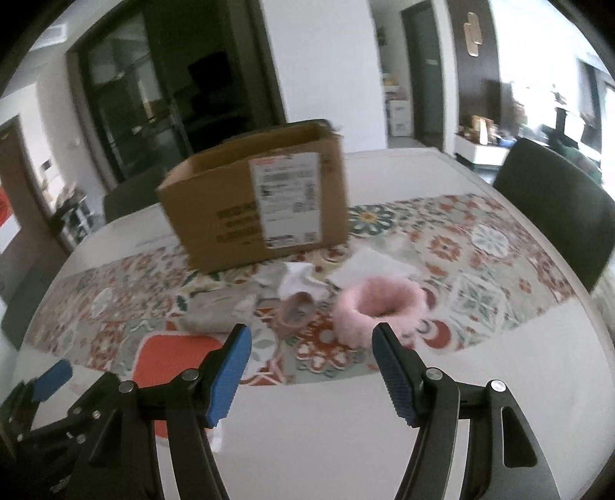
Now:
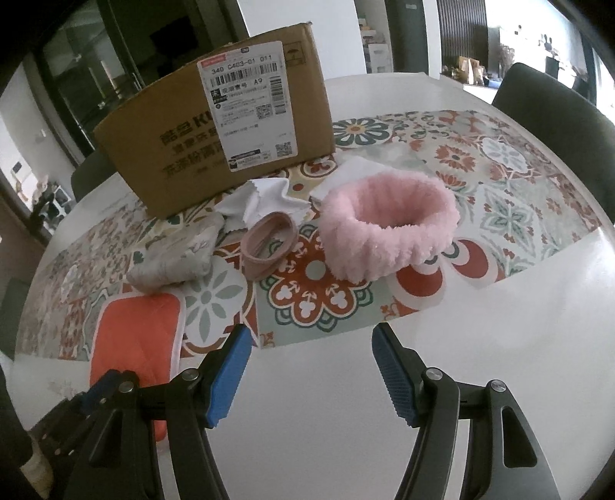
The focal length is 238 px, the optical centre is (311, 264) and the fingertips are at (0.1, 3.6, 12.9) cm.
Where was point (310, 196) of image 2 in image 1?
[327, 279]
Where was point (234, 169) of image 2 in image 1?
[270, 247]
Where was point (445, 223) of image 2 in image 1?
[415, 315]
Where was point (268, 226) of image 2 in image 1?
[295, 301]
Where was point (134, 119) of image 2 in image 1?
[195, 193]
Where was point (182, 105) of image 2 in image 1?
[236, 192]
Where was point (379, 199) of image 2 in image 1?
[374, 294]
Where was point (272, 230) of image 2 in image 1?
[298, 303]
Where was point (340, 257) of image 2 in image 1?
[344, 333]
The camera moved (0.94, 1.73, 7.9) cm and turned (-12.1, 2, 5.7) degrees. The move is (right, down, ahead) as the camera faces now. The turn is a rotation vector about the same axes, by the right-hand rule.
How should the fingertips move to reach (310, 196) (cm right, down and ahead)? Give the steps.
In image 1: (327, 279)
Lens distortion: too large to triangulate
Estimated depth ≈ 20.8 cm
Right of the camera ≈ -0.1 cm
Down from the camera ≈ -6.2 cm
From the fingertips = (right, down, depth) - fingertips = (-0.1, -6.2, 20.8) - (0.1, 3.6, 12.9) = (-0.2, -9.8, 7.9) cm
Between the fingers? no
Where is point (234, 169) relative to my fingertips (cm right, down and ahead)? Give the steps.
In image 1: (270, 247)
Lens distortion: too large to triangulate
Estimated depth ≈ 22.9 cm
Right of the camera ≈ -8.2 cm
Down from the camera ≈ -10.1 cm
From the fingertips = (right, down, depth) - fingertips = (-8.2, -10.1, 22.9) - (0.1, 3.6, 12.9) = (-8.3, -13.7, 10.0) cm
Between the fingers? no
